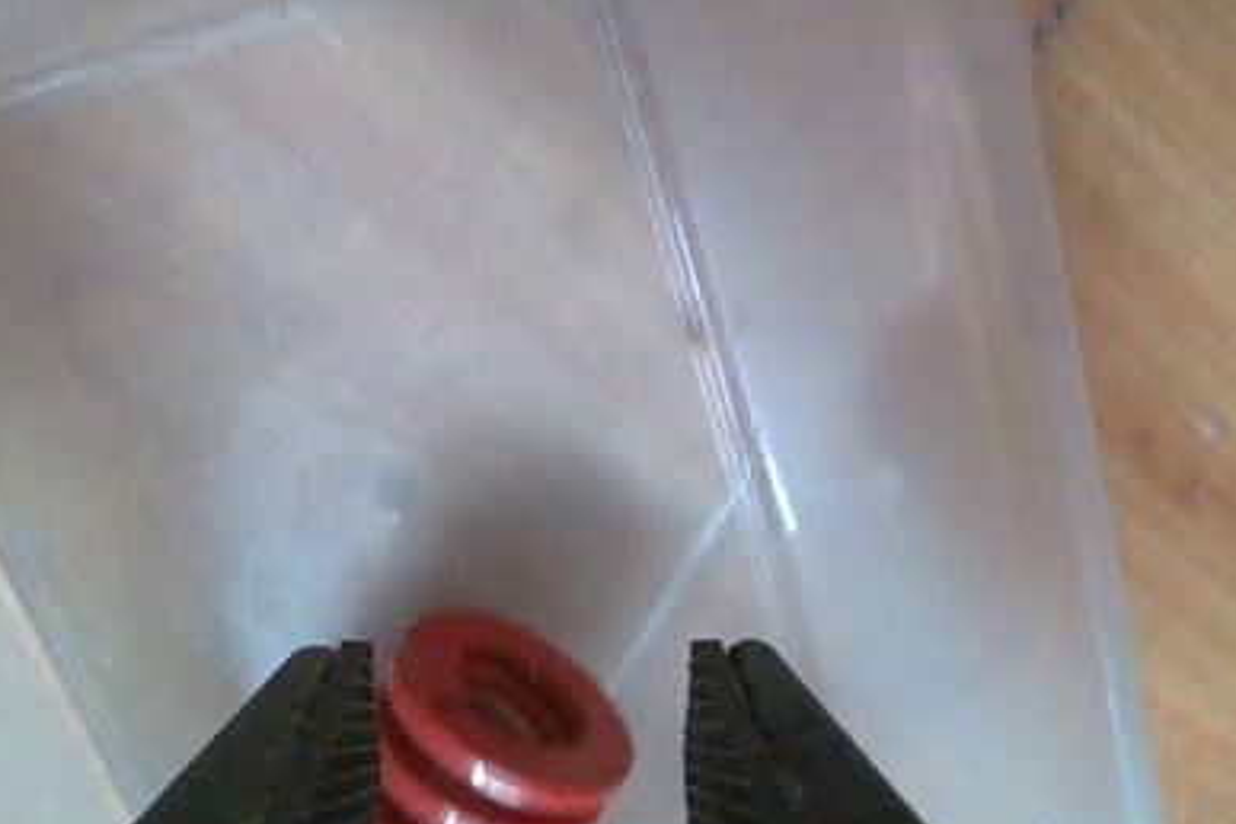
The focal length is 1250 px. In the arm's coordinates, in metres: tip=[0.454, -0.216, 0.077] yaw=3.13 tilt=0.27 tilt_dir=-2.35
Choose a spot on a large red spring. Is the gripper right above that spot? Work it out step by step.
Large red spring: pixel (506, 745)
Where the gripper would land: (437, 422)
Offset right in the image ≈ 0.003 m
Offset up in the image ≈ -0.026 m
Image right, in the arm's axes = (cos(yaw), sin(yaw)) = (cos(3.13), sin(3.13)) = (-1.000, 0.012)
Image up, in the arm's axes = (-sin(yaw), cos(yaw)) = (-0.012, -1.000)
Move = offset right × image right + offset up × image up = 0.003 × (-1.000, 0.012) + (-0.026) × (-0.012, -1.000) = (-0.003, 0.026) m
Target = tip + move = (0.454, -0.216) + (-0.003, 0.026) = (0.451, -0.190) m
Distance to move = √((-0.003)² + 0.026²) = 0.026 m
Lined up (within 0.02 m)? 0.026 ≥ 0.02, so no
